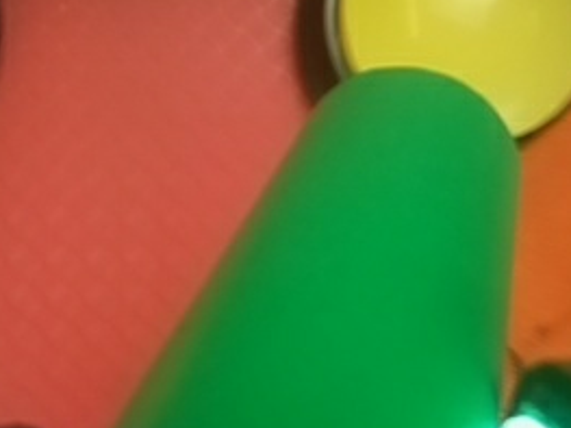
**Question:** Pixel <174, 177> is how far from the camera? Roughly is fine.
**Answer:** 0.21 m.

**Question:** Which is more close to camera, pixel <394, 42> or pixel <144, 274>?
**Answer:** Pixel <394, 42>.

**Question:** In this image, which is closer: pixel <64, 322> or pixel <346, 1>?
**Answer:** Pixel <346, 1>.

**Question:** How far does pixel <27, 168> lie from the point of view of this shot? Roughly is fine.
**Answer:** 0.21 m.

